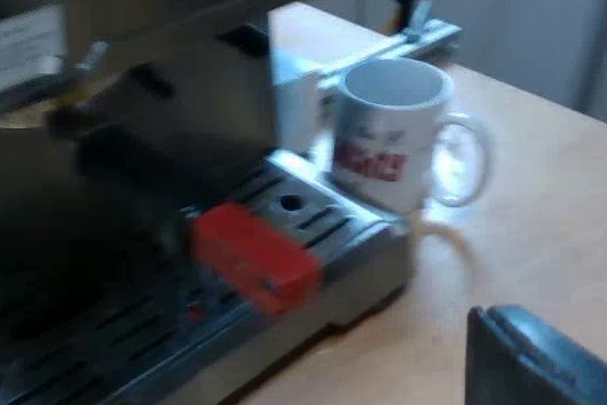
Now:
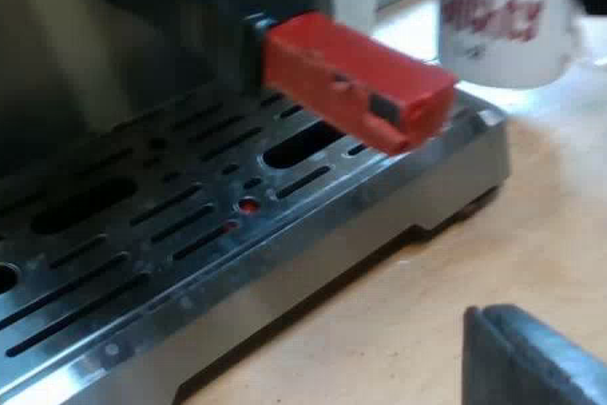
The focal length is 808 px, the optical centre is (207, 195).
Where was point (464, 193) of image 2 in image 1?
[371, 295]
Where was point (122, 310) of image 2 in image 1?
out of view
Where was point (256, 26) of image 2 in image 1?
[185, 217]
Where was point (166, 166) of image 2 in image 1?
[124, 276]
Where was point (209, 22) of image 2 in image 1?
[152, 209]
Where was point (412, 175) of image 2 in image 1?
[326, 284]
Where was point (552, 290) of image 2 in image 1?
[441, 378]
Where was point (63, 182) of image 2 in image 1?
[38, 291]
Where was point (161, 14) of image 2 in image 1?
[117, 196]
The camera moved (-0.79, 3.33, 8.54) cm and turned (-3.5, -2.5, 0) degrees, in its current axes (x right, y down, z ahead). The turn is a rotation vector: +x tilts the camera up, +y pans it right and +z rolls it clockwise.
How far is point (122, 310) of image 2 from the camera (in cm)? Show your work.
In image 1: out of view, so can't triangulate
Depth by eye ≈ 32.3 cm
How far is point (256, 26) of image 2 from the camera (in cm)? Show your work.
In image 1: (185, 217)
Lens distortion: small
With the camera's turn undone = (185, 217) rotated by (3.5, 2.5, 0) degrees = (220, 168)
Shift in y = 168 − 26 = 142 px
Pixels from centre = 168 − 195 = -27 px
Depth = (focal length × move down − pixels from centre × move ahead) ÷ shift = (808 × 3.33 − (-27) × 8.54) ÷ 142 = (2690.64 − (-230.58)) ÷ 142 = 2921.22 ÷ 142 = 20.6 cm
